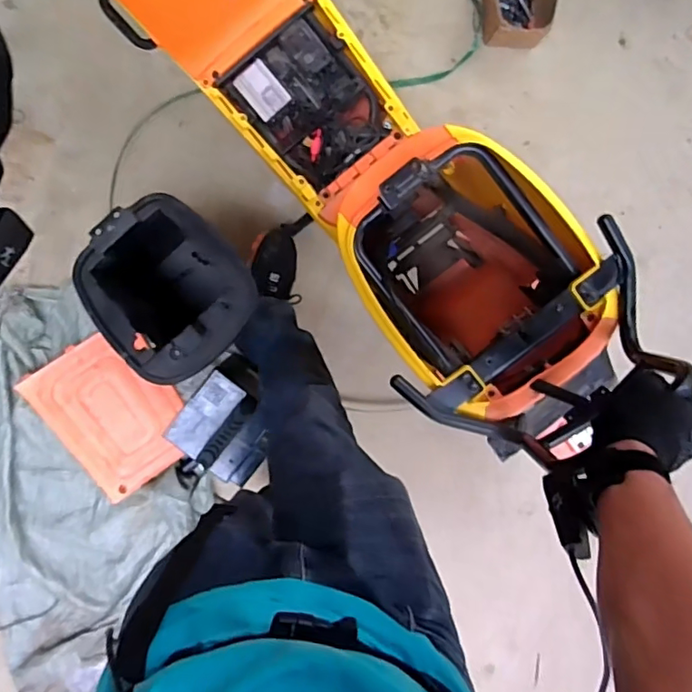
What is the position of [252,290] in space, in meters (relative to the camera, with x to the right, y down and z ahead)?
(-0.149, -0.090, 0.862)

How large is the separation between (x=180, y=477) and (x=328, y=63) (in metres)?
0.894

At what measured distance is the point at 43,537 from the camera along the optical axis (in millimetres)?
1215

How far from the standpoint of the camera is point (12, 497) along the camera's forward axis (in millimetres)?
1192

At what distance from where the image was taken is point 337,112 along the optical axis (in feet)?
3.234

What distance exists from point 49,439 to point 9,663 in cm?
46.7

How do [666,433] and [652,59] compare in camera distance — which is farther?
[652,59]

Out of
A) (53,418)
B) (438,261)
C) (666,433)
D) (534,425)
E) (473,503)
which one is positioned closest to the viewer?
(666,433)

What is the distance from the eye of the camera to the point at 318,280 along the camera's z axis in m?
1.239

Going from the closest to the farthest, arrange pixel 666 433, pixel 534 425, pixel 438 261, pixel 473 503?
pixel 666 433, pixel 534 425, pixel 438 261, pixel 473 503

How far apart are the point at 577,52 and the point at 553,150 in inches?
9.04

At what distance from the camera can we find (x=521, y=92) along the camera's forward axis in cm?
126.6

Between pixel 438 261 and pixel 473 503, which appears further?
pixel 473 503

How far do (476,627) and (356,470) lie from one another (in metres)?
0.953

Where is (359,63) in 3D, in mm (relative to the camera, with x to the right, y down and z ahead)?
(24, -512, 955)

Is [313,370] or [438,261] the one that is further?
[438,261]

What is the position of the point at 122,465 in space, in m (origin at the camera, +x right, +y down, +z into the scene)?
(-0.480, 0.255, 1.193)

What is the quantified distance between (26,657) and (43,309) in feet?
2.428

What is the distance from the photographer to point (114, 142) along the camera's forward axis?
1.279m

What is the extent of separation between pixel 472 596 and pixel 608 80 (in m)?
1.294

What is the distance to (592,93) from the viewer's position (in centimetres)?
127.6

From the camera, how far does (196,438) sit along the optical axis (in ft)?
3.185

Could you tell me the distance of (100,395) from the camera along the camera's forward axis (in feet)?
3.844
